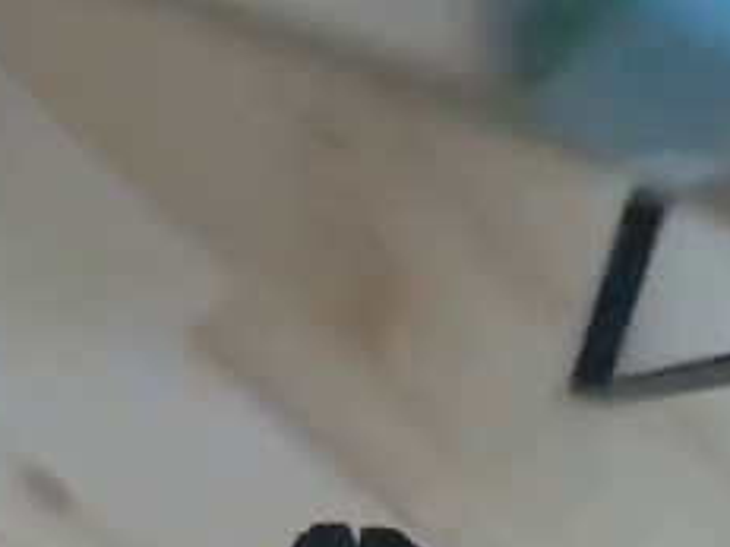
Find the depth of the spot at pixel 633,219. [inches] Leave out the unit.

11.6

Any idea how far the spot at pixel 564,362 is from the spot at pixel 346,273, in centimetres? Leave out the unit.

6.3

